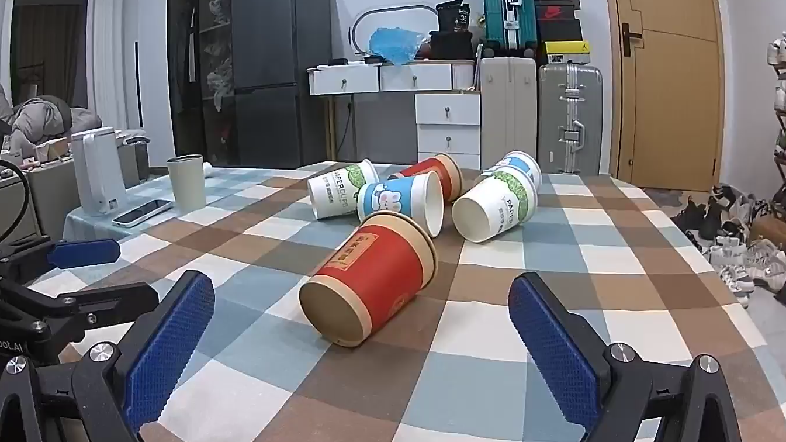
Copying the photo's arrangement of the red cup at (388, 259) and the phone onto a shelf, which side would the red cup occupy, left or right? right
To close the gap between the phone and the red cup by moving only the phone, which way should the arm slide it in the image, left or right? right
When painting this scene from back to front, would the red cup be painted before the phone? no
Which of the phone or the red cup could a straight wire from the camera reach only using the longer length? the phone
